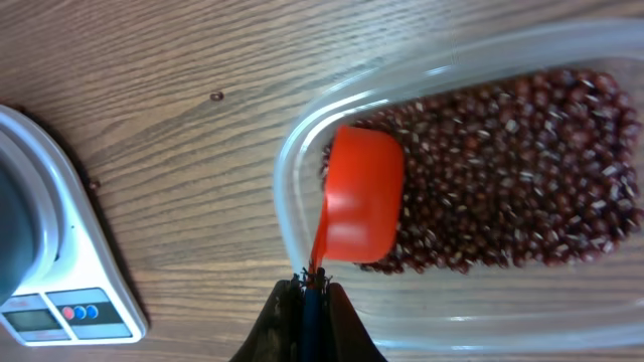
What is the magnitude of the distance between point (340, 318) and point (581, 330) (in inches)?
8.25

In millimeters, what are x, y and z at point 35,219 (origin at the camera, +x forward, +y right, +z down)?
(223, -196, 28)

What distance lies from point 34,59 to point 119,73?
74 mm

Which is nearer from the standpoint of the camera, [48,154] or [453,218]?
[453,218]

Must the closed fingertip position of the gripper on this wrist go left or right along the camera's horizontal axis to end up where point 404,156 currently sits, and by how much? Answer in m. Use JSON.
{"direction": "right", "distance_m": 0.042}

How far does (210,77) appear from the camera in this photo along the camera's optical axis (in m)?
0.21

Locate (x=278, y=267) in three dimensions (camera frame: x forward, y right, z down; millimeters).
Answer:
(237, -30, 64)

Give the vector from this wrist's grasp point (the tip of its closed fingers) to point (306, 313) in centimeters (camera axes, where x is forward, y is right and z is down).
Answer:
(-1.8, -0.3, -0.3)

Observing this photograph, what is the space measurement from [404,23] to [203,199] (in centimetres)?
17.3

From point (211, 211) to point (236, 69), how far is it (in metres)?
0.10

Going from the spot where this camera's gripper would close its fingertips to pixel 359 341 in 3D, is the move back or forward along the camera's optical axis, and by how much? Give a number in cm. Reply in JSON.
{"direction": "back", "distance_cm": 3.4}

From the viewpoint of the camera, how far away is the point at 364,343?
60 millimetres

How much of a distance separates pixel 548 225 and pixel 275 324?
14.5 centimetres

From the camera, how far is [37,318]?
11.54 inches

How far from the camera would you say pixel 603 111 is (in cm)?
12.8

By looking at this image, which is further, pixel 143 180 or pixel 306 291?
pixel 143 180

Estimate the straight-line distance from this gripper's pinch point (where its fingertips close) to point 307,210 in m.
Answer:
0.05

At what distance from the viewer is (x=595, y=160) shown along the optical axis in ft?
0.45

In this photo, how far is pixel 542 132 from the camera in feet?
0.46

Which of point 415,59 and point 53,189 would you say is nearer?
point 415,59

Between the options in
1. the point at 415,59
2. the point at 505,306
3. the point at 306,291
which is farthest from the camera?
the point at 505,306

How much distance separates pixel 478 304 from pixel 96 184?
29.1 cm

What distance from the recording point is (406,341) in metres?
0.23

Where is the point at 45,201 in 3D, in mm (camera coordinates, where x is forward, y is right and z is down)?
(229, -193, 16)

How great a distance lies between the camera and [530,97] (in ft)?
0.45

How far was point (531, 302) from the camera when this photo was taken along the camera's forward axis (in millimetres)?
199

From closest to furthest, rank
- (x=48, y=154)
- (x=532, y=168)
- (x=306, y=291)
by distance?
(x=306, y=291)
(x=532, y=168)
(x=48, y=154)
